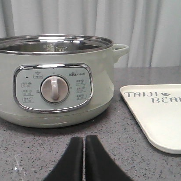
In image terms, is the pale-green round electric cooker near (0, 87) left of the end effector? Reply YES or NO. YES
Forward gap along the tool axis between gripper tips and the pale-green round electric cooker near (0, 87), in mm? 221 mm
